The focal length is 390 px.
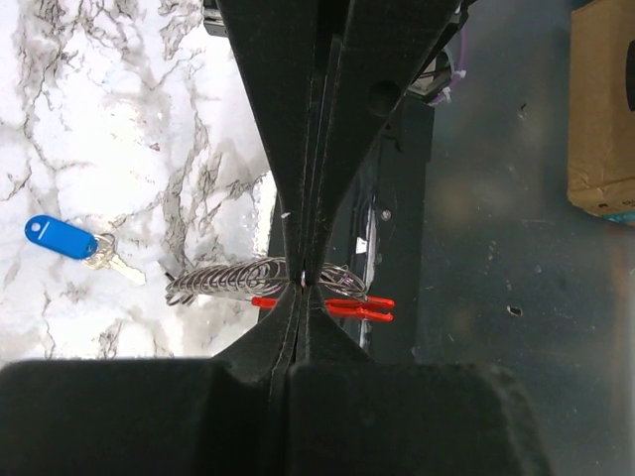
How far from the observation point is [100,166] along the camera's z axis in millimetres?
304

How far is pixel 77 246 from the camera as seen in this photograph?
0.286m

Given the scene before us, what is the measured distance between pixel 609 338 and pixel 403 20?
58.7 centimetres

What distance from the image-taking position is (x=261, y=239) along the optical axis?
13.62 inches

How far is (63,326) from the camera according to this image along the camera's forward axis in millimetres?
281

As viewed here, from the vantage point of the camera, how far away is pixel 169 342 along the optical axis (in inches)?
12.08

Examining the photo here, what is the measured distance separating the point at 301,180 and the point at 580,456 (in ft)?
1.774

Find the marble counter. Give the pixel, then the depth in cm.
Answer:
[120,119], 31.4 cm

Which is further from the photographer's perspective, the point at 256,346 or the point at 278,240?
the point at 278,240

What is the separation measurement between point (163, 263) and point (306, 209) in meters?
0.231

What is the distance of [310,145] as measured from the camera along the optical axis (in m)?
0.103

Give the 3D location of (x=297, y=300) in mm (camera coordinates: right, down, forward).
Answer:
(-7, 18, 121)

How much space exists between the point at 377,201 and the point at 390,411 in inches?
14.58

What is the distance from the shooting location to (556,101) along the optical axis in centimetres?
51.7

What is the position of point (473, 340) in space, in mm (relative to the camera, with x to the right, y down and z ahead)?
(166, 106, 418)

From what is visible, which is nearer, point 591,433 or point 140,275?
point 140,275

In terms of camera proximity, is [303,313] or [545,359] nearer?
[303,313]

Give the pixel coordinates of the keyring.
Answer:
(62, 237)

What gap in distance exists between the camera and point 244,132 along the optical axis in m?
0.352
